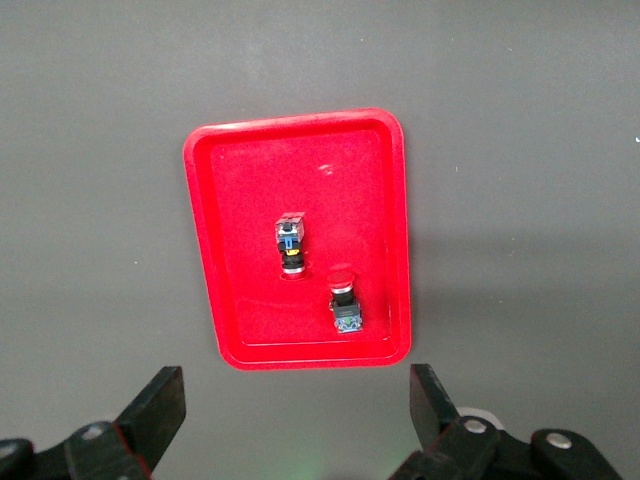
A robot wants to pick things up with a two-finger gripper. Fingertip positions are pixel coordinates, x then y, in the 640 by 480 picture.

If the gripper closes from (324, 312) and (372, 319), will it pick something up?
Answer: Yes

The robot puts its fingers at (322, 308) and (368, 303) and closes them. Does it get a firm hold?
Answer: Yes

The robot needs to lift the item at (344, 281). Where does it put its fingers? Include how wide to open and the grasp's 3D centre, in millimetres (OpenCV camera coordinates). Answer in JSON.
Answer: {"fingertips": [[323, 304], [367, 299]], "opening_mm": 60, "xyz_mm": [30, 78, 526]}

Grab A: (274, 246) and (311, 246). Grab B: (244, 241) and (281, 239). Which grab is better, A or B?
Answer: A

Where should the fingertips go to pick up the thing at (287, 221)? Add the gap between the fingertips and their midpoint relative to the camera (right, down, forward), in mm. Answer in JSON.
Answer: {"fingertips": [[274, 248], [311, 246]], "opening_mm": 49, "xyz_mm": [-39, 4, 510]}

